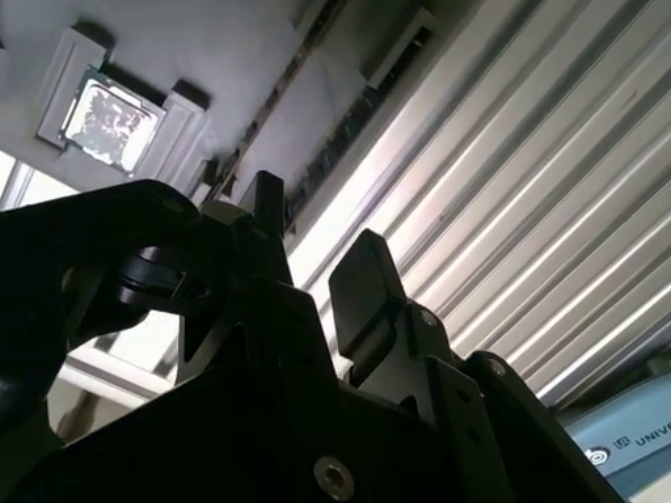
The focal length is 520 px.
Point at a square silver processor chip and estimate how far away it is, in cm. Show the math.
Pixel: (110, 122)
Opposite edges: (73, 101), (150, 146)
Apparent size = √((150 − 73)² + (146 − 101)²) = 89 px
Real size ≈ 3.7 cm
Distance from the camera = focal length × real size ÷ apparent size = 520 × 3.7 ÷ 89 = 21.6 cm
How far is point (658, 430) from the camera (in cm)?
31.2
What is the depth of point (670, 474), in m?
0.336
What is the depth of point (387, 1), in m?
0.215
